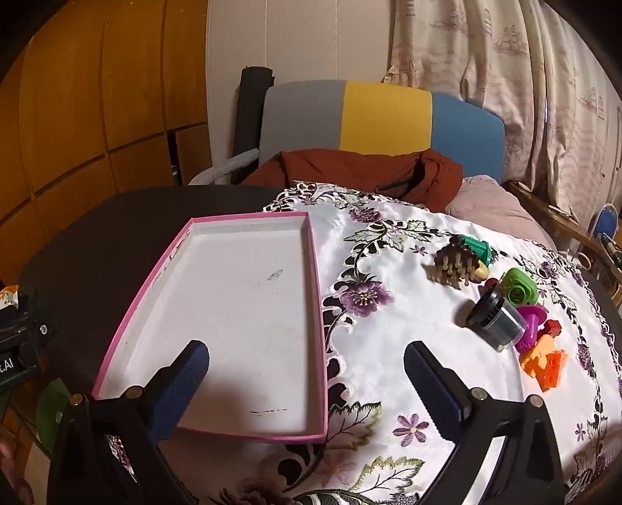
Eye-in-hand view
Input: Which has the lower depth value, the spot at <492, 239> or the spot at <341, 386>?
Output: the spot at <341, 386>
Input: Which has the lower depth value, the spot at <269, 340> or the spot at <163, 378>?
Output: the spot at <163, 378>
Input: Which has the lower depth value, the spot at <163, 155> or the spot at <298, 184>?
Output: the spot at <298, 184>
